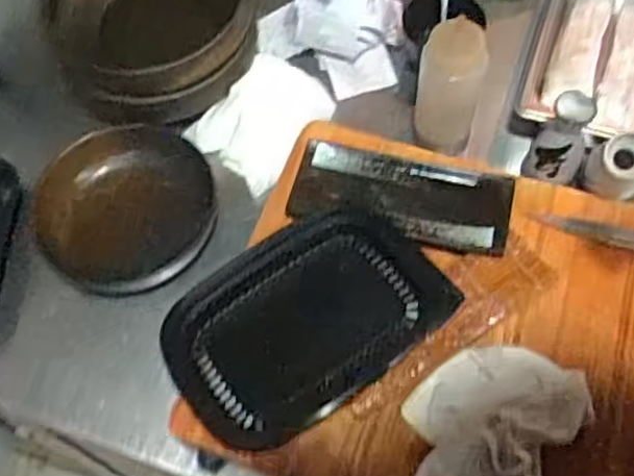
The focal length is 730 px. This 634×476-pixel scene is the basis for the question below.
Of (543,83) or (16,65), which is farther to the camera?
(16,65)

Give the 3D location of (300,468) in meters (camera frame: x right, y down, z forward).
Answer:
(-0.014, 0.206, 0.650)

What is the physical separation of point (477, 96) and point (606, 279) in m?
0.224

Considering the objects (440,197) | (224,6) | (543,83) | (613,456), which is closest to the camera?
(613,456)

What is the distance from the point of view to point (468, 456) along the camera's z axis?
61.0 cm

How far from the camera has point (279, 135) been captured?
857 millimetres

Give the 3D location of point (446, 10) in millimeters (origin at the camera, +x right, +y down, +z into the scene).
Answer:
(159, -278, 893)

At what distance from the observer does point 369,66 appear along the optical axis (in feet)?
2.947

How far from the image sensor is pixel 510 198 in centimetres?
74.0

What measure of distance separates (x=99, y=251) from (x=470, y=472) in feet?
1.489

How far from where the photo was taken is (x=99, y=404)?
72.7 centimetres

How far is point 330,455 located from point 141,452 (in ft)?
0.632

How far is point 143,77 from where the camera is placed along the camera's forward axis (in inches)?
31.97

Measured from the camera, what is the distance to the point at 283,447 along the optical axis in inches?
25.57

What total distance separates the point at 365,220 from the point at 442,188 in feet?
0.286

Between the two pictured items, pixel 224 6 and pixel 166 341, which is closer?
pixel 166 341

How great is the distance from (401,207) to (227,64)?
278 millimetres

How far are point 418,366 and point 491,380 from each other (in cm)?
6.6

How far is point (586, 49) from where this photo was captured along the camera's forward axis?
2.891 feet

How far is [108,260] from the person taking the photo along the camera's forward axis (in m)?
0.804

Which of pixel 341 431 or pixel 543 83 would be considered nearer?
pixel 341 431

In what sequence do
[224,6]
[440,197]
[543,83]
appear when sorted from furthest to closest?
[224,6] → [543,83] → [440,197]

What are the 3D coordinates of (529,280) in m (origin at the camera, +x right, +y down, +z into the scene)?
(0.206, 0.041, 0.707)
